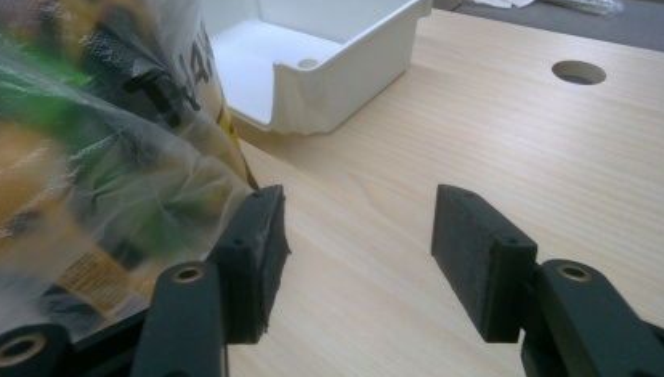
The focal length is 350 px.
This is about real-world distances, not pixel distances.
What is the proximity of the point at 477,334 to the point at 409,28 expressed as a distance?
27.8 cm

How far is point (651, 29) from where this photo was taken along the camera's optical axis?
162.5 cm

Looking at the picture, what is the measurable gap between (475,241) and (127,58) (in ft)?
0.565

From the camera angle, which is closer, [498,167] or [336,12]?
[498,167]

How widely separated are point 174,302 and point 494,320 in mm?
64

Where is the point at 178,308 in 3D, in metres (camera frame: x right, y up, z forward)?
(-0.025, -0.020, 0.056)

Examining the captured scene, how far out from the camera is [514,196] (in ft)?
0.865

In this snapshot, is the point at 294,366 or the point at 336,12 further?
the point at 336,12

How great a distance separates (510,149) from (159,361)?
31.0cm

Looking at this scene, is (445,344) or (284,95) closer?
(445,344)

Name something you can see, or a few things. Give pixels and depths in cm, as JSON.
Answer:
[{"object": "bag", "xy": [92, 156], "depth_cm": 15.4}, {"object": "tray", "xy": [342, 84], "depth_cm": 29.5}]

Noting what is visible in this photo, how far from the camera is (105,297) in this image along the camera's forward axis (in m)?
0.173

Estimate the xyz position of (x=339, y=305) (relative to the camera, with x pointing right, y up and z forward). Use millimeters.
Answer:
(4, -72, 216)

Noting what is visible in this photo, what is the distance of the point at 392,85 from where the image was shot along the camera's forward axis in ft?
1.215

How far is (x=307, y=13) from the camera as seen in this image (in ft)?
1.488

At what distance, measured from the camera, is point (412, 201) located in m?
0.266

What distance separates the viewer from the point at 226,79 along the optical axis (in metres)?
0.403

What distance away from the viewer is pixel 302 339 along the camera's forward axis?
0.204m
